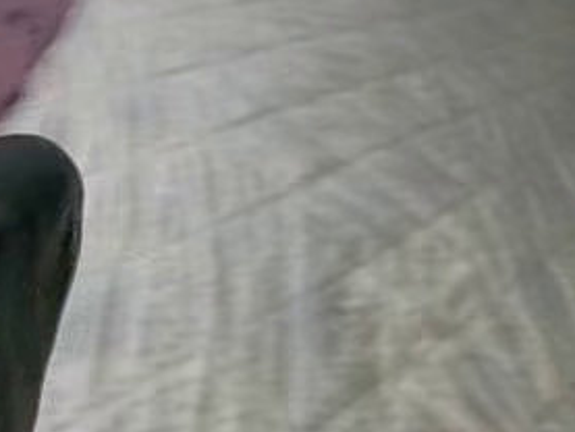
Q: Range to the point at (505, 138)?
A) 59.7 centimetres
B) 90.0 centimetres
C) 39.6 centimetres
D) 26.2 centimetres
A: B)
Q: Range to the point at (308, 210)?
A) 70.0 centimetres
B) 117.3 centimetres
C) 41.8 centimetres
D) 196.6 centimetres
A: A)
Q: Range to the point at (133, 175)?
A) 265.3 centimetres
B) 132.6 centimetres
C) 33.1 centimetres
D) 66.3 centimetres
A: D)
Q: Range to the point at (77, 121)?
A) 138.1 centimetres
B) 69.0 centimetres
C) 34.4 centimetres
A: B)
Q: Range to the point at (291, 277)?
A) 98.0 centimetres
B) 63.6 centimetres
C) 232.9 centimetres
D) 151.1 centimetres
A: B)
